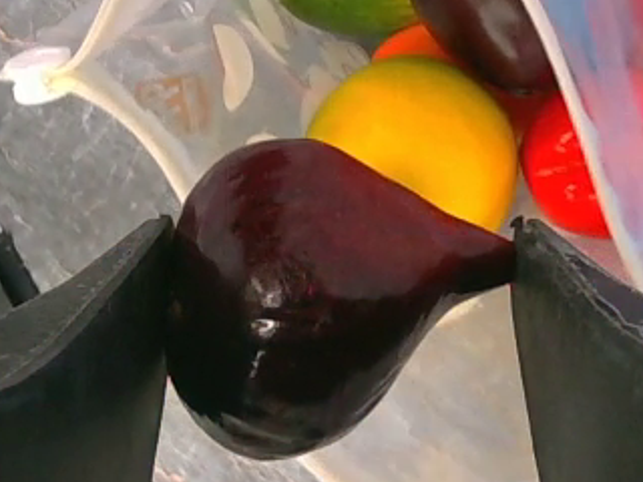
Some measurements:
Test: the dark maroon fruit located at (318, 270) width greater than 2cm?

Yep

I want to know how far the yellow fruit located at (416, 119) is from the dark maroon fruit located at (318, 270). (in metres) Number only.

0.143

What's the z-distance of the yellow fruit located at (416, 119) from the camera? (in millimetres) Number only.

253

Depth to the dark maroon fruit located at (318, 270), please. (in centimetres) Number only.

11.5

